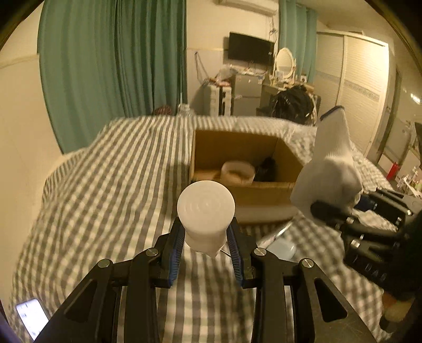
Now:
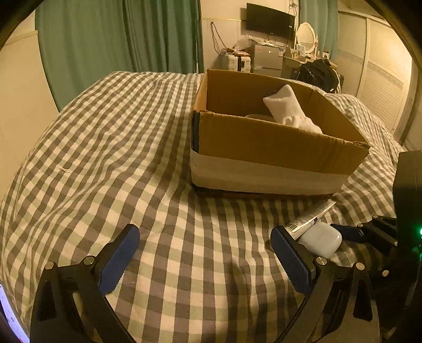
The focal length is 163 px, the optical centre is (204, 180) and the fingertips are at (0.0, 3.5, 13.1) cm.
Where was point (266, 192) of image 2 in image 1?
[239, 222]
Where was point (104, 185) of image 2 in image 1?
[138, 224]
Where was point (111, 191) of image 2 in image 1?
[144, 227]
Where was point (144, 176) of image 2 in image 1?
[160, 217]
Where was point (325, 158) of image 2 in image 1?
[277, 198]
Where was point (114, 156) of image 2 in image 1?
[136, 201]
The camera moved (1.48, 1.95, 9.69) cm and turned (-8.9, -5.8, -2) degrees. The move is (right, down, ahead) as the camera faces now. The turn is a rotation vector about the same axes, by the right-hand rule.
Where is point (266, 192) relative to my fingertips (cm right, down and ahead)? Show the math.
In image 1: (239, 222)
Lens distortion: too large to triangulate
Estimated depth ≈ 17.9 cm
Right of the camera ≈ 7.2 cm
Down from the camera ≈ 1.3 cm
Offset = (right, down, depth) − fingertips = (7.2, 1.3, 17.9) − (0.0, 3.5, 13.1) = (7.2, -2.2, 4.8) cm
Between the fingers? no
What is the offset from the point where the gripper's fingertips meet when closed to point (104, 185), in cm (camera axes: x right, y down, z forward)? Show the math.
In image 1: (138, 224)
Lens distortion: too large to triangulate
Estimated depth ≈ 12.7 cm
Right of the camera ≈ -9.1 cm
Down from the camera ≈ 0.5 cm
Offset = (right, down, depth) − fingertips = (-9.1, 0.5, 12.7) − (0.0, 3.5, 13.1) = (-9.1, -3.0, -0.4) cm
Between the fingers? no
